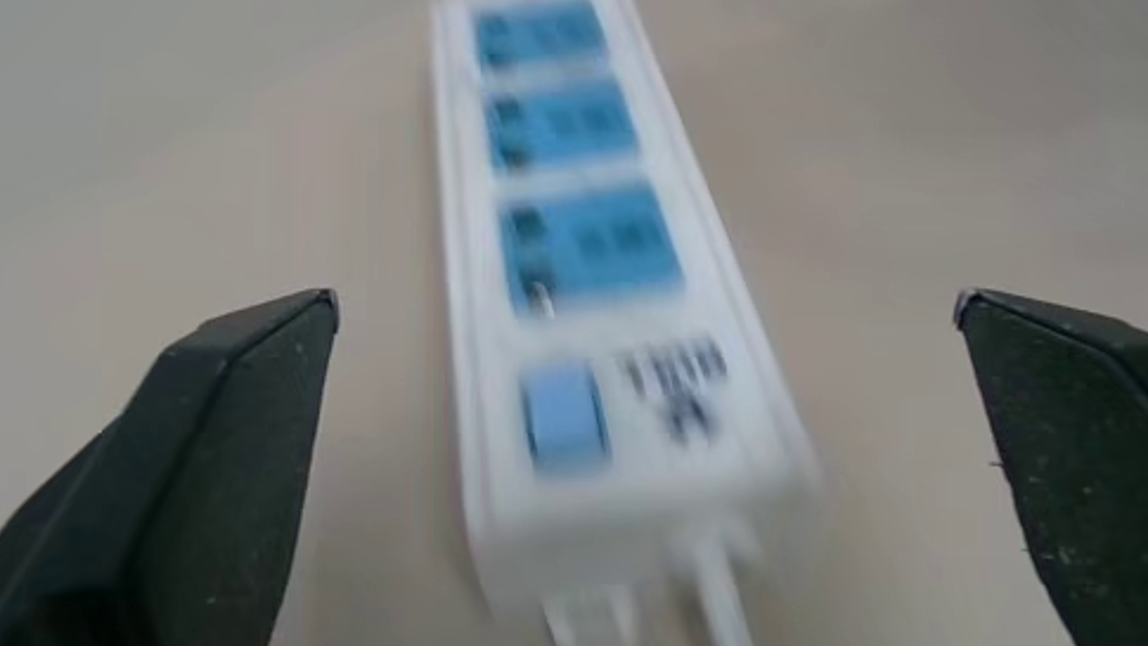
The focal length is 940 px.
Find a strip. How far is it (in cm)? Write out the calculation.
Location: (602, 299)
Opposite edges: (455, 401), (784, 378)
Size in the image = sqrt((784 - 455)**2 + (401 - 378)**2) = 330 px
Real size ~ 5.5 cm
Depth = focal length * real size / size in the image = 940 * 5.5 / 330 = 15.7 cm
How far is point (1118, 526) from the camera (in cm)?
7.6
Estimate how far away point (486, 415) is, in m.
0.153
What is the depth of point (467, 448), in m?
0.150
